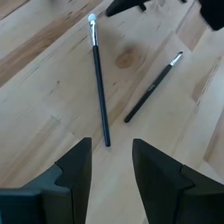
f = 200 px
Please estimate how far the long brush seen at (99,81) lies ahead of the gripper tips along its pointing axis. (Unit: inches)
4.4in.
